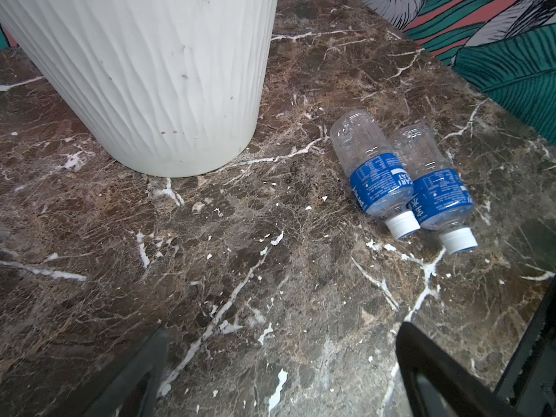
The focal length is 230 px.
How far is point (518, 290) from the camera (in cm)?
29.6
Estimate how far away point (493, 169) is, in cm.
39.2
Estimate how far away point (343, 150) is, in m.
0.311
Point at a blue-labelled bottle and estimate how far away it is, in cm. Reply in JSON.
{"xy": [380, 180], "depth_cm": 27.0}
